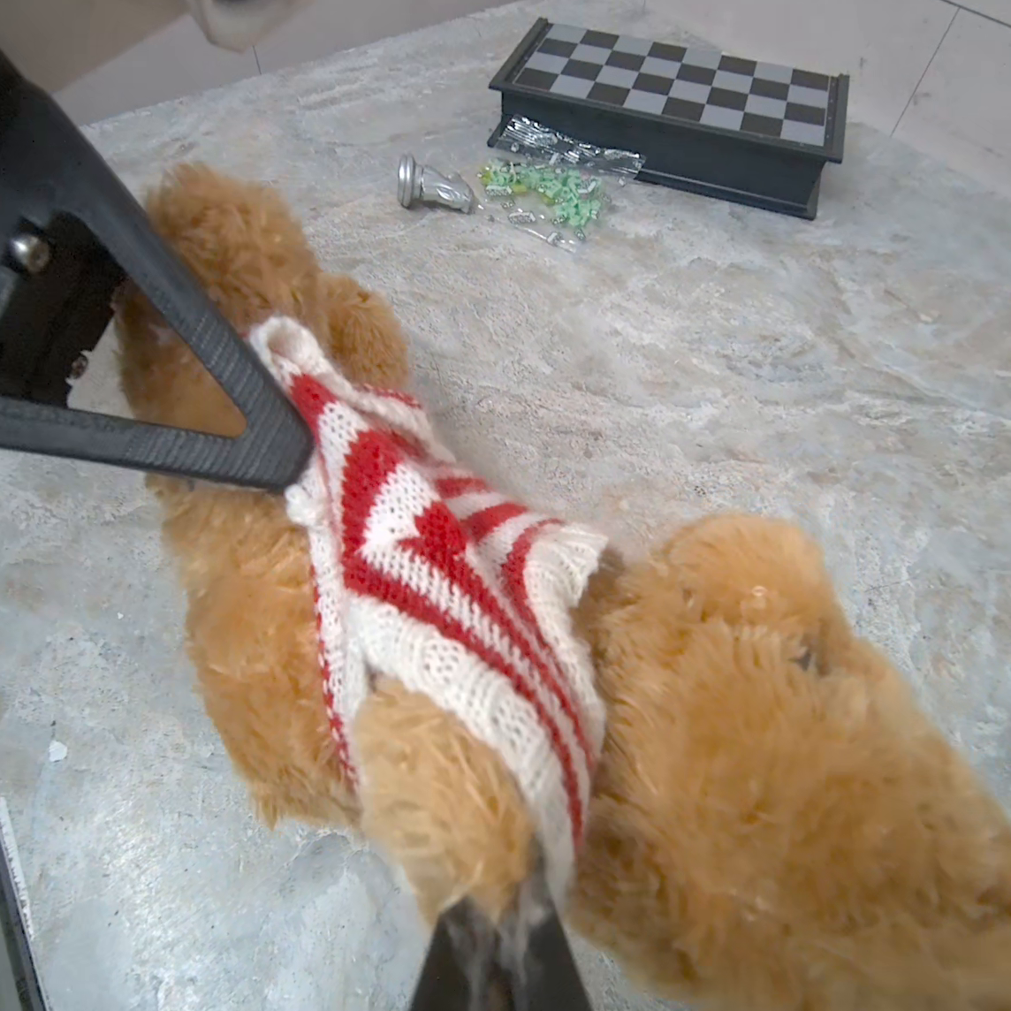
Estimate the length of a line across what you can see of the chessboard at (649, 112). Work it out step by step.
True size: about 24.7 cm
Edges: (492, 82), (841, 149)
Size in the image = sqrt((841 - 492)^2 + (149 - 82)^2) = 355 px
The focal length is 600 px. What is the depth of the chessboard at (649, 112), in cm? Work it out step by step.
Distance = focal length * true size / size in the image = 600 * 24.7 / 355 = 41.7 cm
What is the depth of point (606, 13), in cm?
60.0
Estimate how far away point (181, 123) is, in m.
0.473
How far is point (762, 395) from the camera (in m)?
0.338
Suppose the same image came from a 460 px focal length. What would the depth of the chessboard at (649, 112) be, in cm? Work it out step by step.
Distance = focal length * true size / size in the image = 460 * 24.7 / 355 = 32.0 cm
